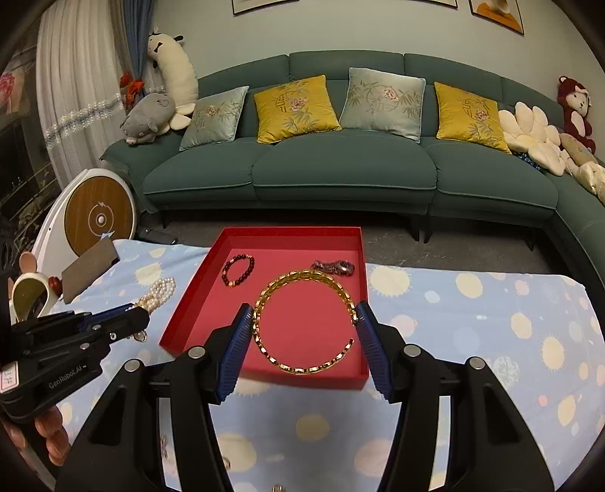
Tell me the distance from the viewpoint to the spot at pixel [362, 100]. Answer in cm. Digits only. 97.4
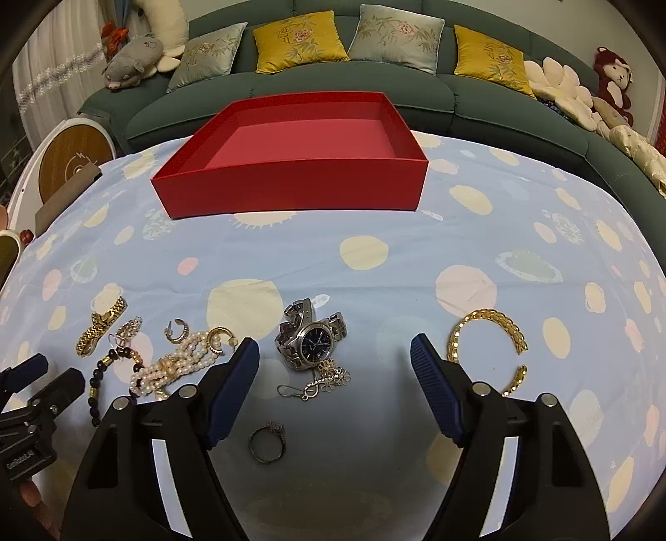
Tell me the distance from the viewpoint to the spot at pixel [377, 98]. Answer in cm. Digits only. 32.2
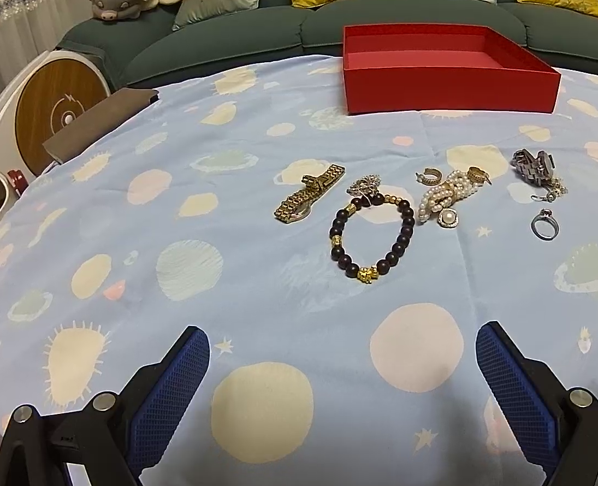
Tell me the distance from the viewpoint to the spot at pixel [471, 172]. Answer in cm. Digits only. 22.8
